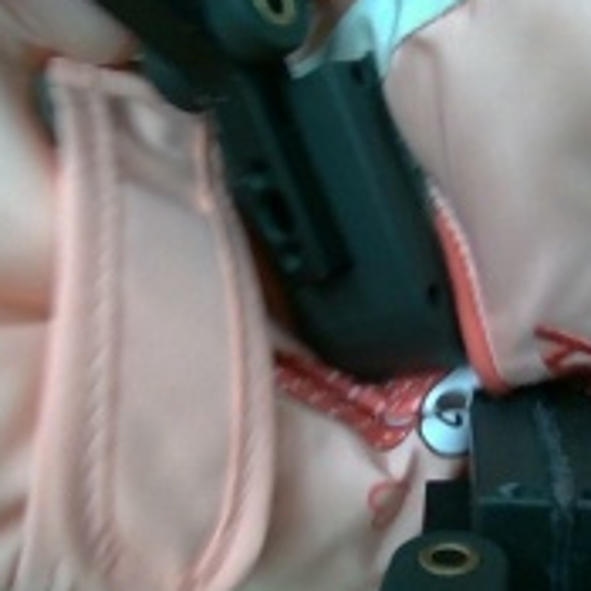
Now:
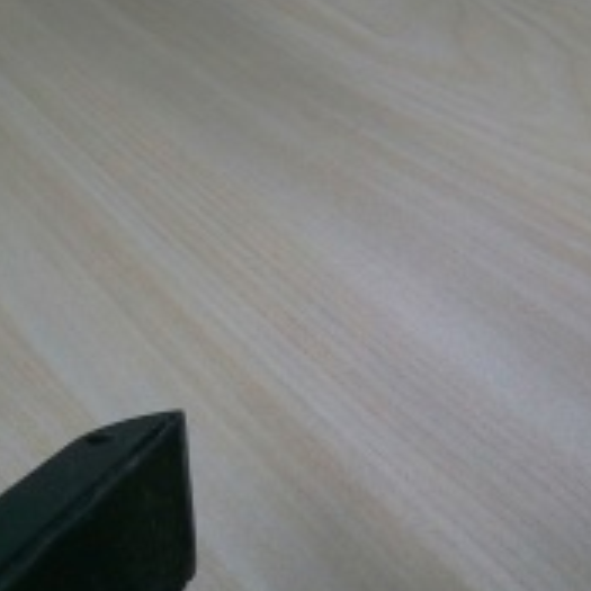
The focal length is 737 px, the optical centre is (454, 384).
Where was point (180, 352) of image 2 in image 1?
hidden
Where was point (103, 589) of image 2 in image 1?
on the gripper
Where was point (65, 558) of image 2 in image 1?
on the gripper
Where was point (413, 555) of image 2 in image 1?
out of view
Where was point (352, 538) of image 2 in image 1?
out of view
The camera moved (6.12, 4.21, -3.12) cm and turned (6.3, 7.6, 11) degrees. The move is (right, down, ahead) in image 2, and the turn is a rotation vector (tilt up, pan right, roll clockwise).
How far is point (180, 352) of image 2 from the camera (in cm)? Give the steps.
Same point in image 1: hidden, so can't triangulate
Depth ≈ 15.6 cm
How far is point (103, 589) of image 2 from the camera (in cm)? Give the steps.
Same point in image 1: it moves with the camera, so can't triangulate
Depth ≈ 7.2 cm
